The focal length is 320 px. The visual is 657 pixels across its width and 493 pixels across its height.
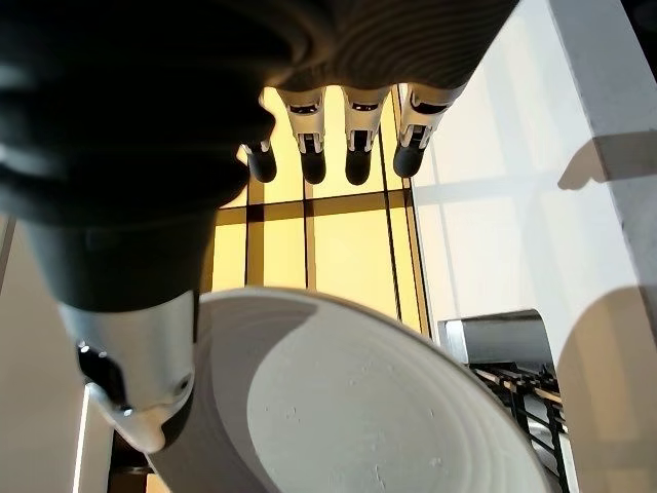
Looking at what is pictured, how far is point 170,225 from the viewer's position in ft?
0.20

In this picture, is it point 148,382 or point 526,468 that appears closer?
point 148,382

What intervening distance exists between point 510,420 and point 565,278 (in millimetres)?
94

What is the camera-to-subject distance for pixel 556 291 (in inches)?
7.13

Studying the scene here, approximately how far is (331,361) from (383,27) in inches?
5.19

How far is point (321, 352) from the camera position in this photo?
156 millimetres

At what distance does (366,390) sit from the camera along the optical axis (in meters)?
0.16

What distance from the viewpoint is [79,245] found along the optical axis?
0.06 m

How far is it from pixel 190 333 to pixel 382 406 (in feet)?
0.37

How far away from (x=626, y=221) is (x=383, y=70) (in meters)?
0.12

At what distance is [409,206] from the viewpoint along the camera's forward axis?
2.739ft

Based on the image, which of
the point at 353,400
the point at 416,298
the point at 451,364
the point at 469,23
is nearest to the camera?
the point at 469,23

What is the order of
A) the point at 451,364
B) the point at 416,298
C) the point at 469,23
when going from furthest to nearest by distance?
the point at 416,298, the point at 451,364, the point at 469,23

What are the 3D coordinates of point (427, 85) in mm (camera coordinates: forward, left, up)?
(91, -32, 49)

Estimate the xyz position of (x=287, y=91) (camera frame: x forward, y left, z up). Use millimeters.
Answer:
(114, 9, 60)

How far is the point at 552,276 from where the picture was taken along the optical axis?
18.4cm

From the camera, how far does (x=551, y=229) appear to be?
18.3cm

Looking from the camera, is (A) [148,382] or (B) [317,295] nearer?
(A) [148,382]

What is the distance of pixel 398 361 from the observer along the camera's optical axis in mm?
135

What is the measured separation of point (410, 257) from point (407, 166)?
68.3 centimetres

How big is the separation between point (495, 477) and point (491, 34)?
0.519ft

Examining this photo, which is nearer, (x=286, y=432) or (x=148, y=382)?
(x=148, y=382)

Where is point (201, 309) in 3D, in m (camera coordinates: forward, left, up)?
(0.144, 0.049, -0.021)
